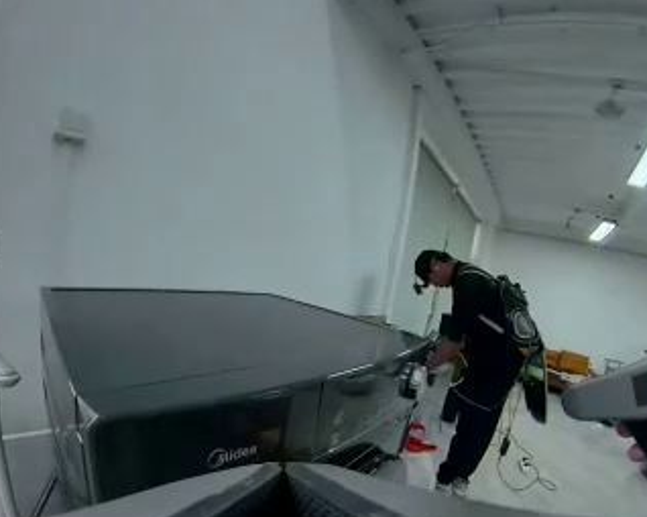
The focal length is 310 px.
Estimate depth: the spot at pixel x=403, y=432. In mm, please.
about 516 millimeters

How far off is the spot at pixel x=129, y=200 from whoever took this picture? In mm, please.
about 759 millimeters

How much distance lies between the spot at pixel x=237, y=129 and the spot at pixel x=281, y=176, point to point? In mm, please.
about 267 millimeters

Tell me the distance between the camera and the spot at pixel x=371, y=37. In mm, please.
about 1680 millimeters

